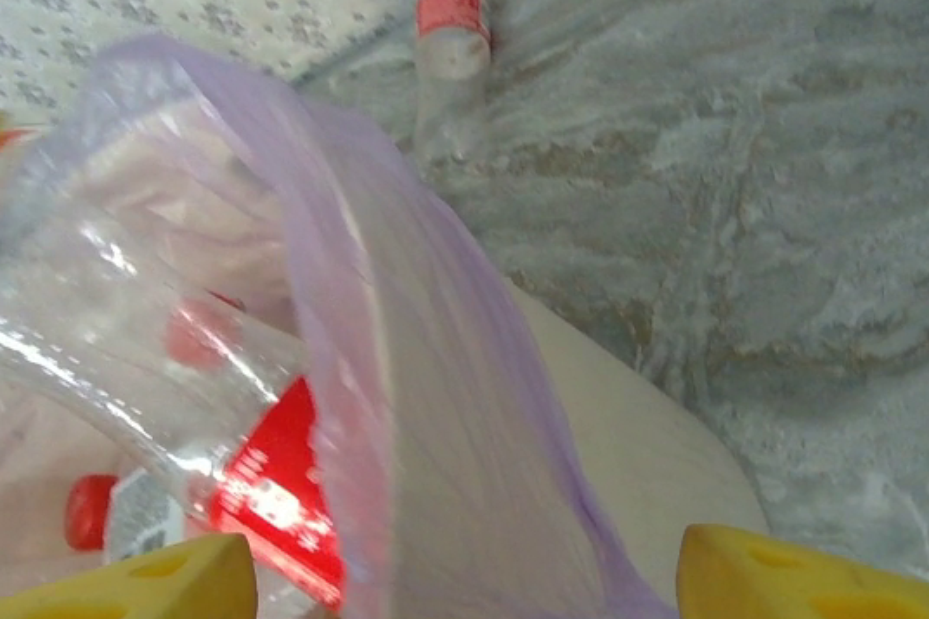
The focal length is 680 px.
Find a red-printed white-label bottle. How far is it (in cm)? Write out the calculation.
Pixel: (451, 9)
Edges: (416, 48), (489, 49)
Size in the image = √((489 - 416)² + (49 - 48)²) = 73 px
Physical size ≈ 5.9 cm
Depth = focal length · physical size / size in the image = 680 · 5.9 / 73 = 55.0 cm
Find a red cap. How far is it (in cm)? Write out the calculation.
Pixel: (89, 496)
Edges: (79, 550), (95, 474)
Size in the image = √((95 - 79)² + (550 - 474)²) = 78 px
Physical size ≈ 3.1 cm
Depth = focal length · physical size / size in the image = 680 · 3.1 / 78 = 27.0 cm
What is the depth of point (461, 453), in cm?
11.1
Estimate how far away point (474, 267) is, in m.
0.15
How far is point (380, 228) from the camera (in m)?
0.13
